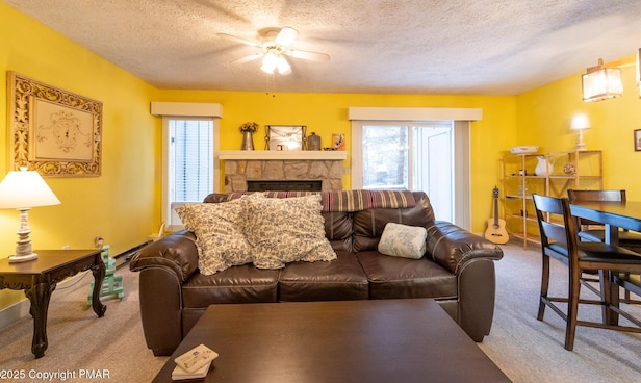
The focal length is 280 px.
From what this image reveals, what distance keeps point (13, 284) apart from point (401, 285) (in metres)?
2.29

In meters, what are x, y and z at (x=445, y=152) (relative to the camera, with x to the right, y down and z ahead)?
(2.12, -0.66, 4.71)

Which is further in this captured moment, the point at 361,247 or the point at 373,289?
the point at 361,247

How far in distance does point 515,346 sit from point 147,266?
224cm

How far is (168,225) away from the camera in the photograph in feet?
14.0

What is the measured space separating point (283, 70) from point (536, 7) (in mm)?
2166

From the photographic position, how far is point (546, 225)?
183 cm

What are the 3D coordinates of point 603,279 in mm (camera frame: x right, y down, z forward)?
(1887, 587, 1840)

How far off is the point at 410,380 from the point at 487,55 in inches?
133

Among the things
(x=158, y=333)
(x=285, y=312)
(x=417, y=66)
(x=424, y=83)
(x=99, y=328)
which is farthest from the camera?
(x=424, y=83)

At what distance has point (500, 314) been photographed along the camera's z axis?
6.81 feet

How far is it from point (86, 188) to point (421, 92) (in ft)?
14.7

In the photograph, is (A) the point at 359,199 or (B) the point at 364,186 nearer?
(A) the point at 359,199

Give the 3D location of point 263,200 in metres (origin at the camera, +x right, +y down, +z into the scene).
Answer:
(-0.42, 0.07, 2.08)

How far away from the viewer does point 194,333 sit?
1.14m

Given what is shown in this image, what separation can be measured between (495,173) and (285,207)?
4023 millimetres

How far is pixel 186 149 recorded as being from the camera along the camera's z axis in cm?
431

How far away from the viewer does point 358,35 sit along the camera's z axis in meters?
2.64

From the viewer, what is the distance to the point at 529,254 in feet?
11.7

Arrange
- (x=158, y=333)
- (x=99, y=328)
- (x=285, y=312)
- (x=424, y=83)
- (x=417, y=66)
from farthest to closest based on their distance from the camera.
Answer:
(x=424, y=83)
(x=417, y=66)
(x=99, y=328)
(x=158, y=333)
(x=285, y=312)

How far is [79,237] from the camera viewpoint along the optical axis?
2785 millimetres

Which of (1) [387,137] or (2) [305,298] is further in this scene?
(1) [387,137]

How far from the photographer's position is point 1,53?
6.79 feet
